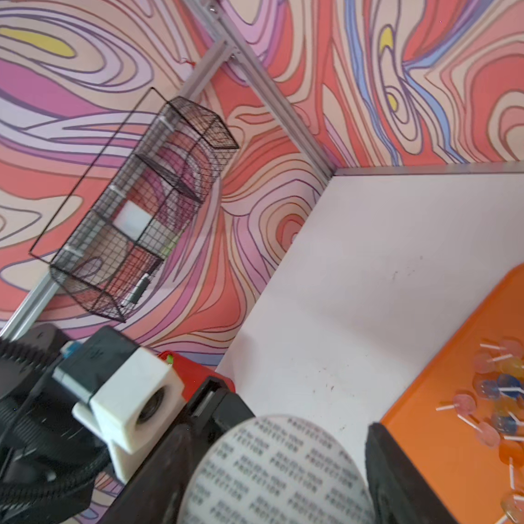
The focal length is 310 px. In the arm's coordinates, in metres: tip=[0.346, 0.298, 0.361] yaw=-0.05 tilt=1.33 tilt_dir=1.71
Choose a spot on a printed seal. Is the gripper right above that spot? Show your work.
Printed seal: pixel (277, 478)
Where the gripper would land: (284, 442)
Offset right in the picture ≈ 0.009 m (measured parallel to the ground, though from here the point appears left of the landing spot)
Offset up in the picture ≈ -0.013 m
Picture right, in the arm's axes = (cos(yaw), sin(yaw)) = (cos(-0.05), sin(-0.05)) = (0.999, -0.050)
Picture up, in the arm's axes = (-sin(yaw), cos(yaw)) = (0.050, 0.999)
Move = offset right · picture right + offset up · picture up = 0.009 · (0.999, -0.050) + (-0.013) · (0.050, 0.999) = (0.008, -0.013) m
Target = tip + move = (0.346, 0.298) + (0.008, -0.013) = (0.354, 0.285) m
Length of the move = √(0.008² + (-0.013)²) = 0.015 m
Lined up (within 0.02 m)? 0.015 < 0.02, so yes
